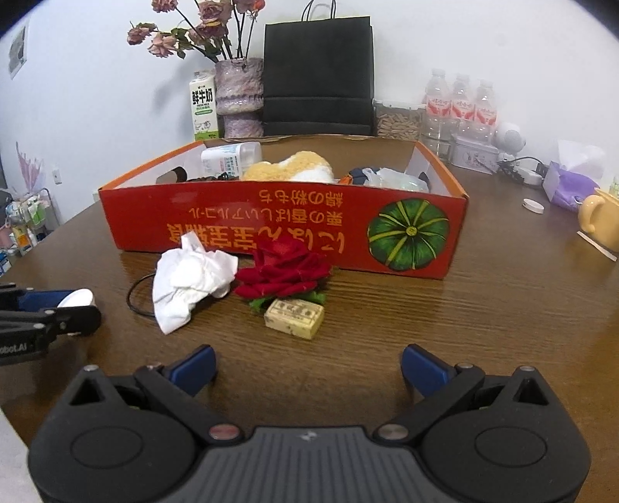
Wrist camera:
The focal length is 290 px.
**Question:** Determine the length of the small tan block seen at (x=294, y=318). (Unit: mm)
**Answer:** 34 millimeters

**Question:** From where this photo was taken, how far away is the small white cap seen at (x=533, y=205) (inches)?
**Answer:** 14.0 inches

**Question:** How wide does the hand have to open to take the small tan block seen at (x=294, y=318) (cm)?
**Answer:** 2.3 centimeters

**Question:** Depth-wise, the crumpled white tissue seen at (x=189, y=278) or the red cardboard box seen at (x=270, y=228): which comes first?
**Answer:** The crumpled white tissue

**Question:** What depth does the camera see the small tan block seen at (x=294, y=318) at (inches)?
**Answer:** 6.7 inches

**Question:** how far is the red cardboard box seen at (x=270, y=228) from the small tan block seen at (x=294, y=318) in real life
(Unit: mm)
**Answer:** 78 millimeters

